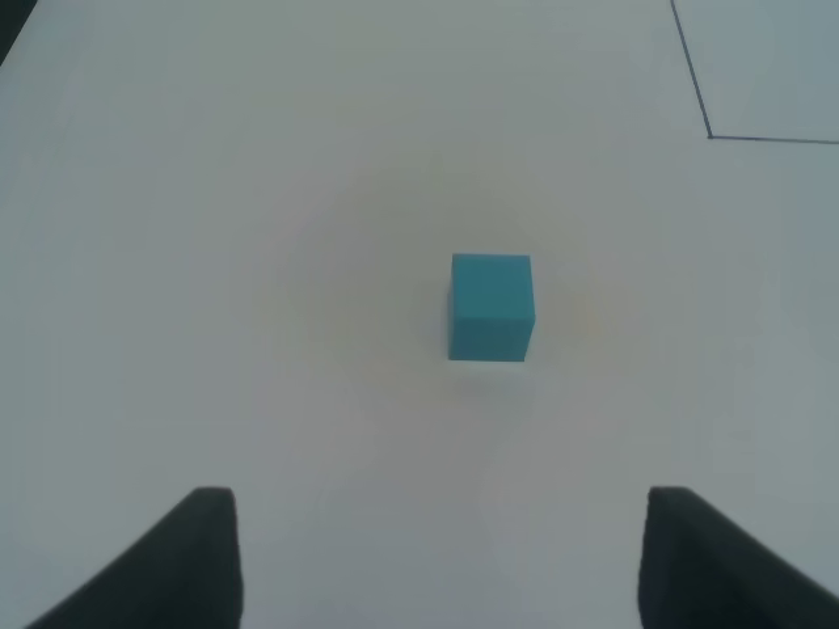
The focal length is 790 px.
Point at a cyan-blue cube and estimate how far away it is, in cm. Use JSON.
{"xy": [490, 300], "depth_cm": 38.1}
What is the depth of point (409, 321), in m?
0.42
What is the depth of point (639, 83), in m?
0.55
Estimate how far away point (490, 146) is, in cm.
50.4
